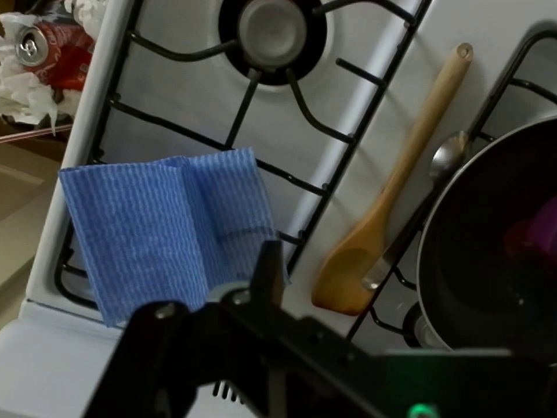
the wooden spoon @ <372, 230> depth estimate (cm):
44
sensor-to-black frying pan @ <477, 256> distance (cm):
44
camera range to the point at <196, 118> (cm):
41
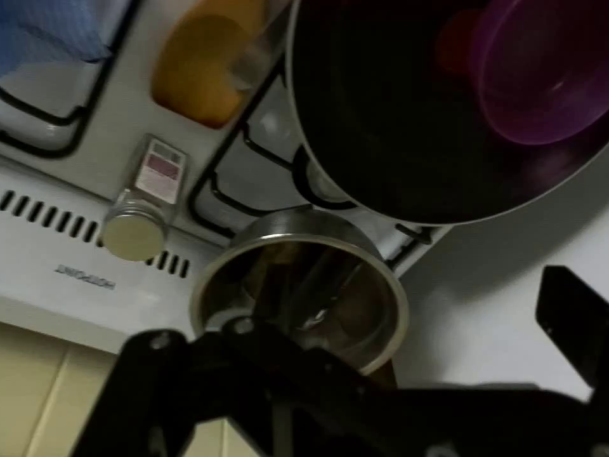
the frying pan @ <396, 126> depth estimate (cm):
37
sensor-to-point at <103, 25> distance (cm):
34
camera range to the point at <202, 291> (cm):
36
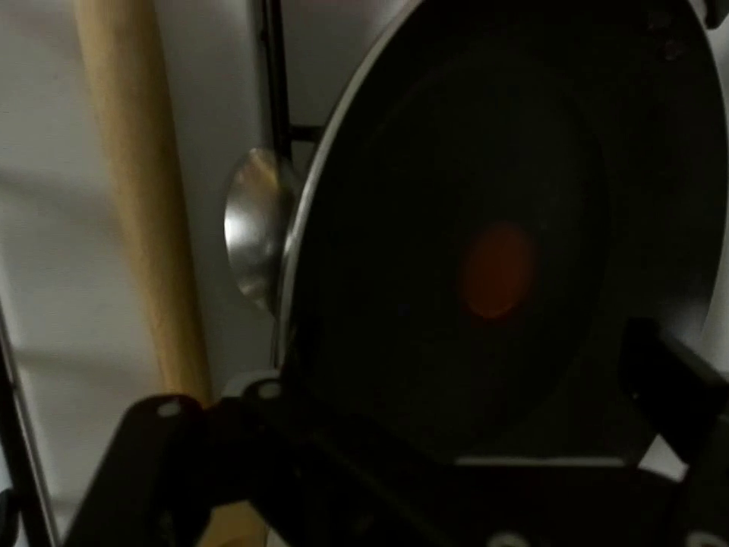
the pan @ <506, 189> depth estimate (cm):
25
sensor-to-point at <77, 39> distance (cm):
17
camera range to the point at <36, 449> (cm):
19
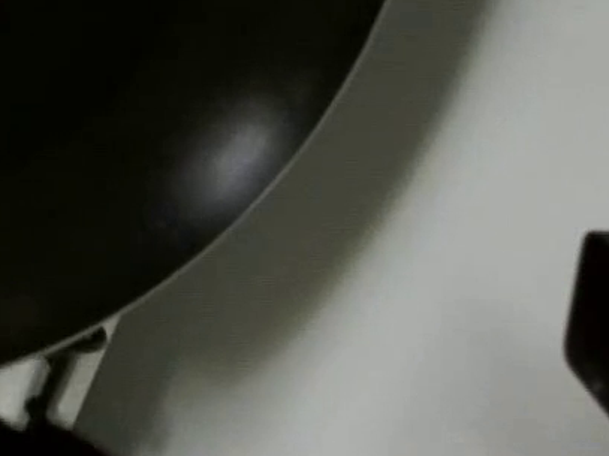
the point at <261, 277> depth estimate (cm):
54
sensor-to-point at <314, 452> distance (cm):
54
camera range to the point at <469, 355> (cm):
48
